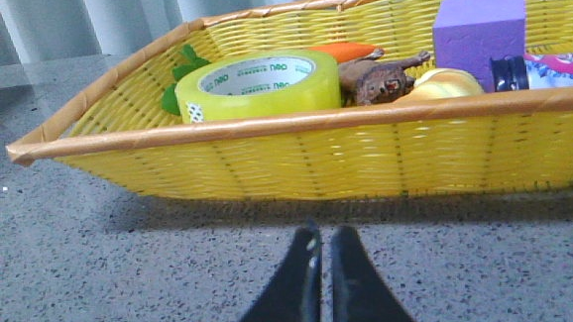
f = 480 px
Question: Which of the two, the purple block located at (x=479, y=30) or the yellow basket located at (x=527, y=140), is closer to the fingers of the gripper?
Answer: yellow basket

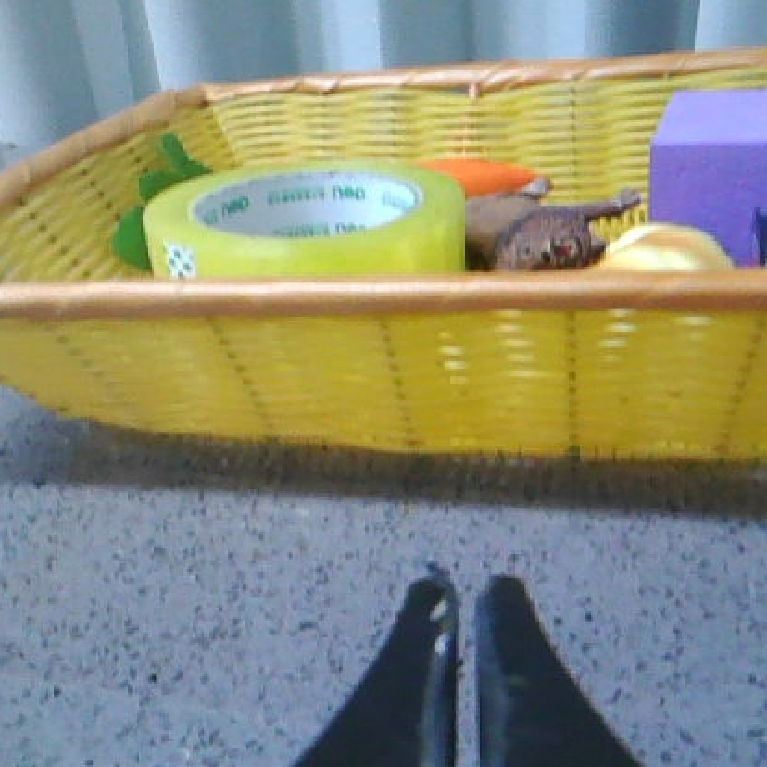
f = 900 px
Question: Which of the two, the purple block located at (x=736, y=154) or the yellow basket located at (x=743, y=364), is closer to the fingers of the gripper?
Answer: yellow basket

